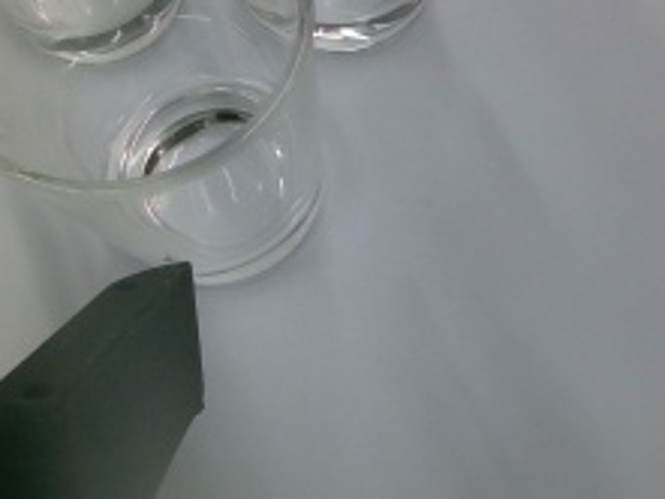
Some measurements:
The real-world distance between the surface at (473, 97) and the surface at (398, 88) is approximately 2.5 cm.
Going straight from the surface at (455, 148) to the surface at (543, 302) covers 5.6 cm.
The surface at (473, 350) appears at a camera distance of 18.8 cm.
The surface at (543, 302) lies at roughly 19.1 cm from the camera.
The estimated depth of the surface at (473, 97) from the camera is 21.3 cm.
